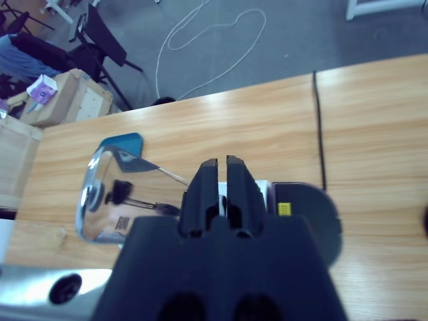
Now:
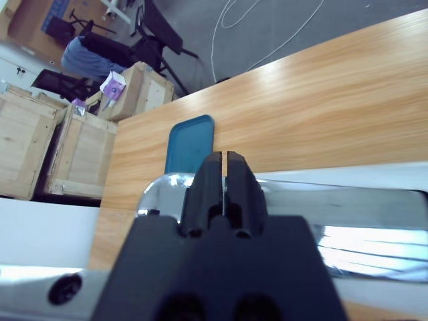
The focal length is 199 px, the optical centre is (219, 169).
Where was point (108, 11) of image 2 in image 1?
[48, 5]
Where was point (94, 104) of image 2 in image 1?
[18, 105]
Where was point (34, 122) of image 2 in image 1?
out of view
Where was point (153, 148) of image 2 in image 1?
[81, 159]
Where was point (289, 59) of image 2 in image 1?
[206, 97]
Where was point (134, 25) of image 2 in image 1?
[74, 31]
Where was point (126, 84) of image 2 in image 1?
[58, 90]
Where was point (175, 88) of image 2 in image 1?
[114, 98]
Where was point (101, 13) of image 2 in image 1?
[40, 6]
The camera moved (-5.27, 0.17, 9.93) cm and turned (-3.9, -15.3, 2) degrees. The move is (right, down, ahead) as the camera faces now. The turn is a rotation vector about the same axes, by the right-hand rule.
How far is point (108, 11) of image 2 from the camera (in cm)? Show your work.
Match in image 1: (48, 5)
Lens distortion: too large to triangulate
Depth ≈ 360.4 cm
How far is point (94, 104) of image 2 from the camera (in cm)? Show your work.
Match in image 1: (18, 105)
Lens distortion: too large to triangulate
Depth ≈ 158.4 cm
